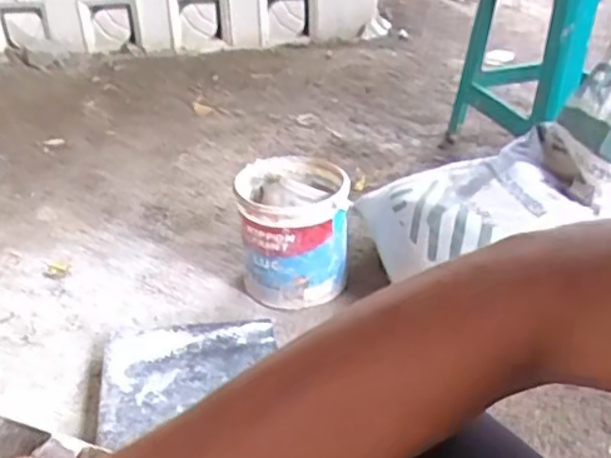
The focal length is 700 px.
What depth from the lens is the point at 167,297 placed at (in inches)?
44.06

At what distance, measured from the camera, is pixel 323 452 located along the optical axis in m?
0.33

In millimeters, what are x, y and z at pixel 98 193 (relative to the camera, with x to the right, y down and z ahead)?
(-404, -70, 1353)

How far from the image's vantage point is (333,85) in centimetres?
176.6

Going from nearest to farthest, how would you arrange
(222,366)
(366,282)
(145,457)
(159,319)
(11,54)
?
1. (145,457)
2. (222,366)
3. (159,319)
4. (366,282)
5. (11,54)

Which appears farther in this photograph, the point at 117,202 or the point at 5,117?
the point at 5,117

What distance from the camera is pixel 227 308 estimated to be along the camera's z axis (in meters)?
1.10

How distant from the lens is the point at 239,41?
2.01m

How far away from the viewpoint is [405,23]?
2.00m

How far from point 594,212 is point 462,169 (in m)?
0.20

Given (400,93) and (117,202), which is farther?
(400,93)

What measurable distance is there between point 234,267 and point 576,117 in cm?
58.2

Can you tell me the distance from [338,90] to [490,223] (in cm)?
86.4

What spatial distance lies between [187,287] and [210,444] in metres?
0.83

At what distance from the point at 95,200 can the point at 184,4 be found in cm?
85.0

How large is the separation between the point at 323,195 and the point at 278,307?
190mm

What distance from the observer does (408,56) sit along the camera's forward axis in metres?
1.89

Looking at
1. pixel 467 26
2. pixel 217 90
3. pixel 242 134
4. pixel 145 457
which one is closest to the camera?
pixel 145 457

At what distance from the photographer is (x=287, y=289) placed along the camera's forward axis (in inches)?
42.28

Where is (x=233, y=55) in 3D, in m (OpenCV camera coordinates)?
(-0.188, -0.453, 1.817)

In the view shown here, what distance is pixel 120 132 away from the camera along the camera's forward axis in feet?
5.11

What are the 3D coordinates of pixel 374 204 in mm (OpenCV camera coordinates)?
(111, -39, 1114)

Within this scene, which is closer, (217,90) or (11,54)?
(217,90)
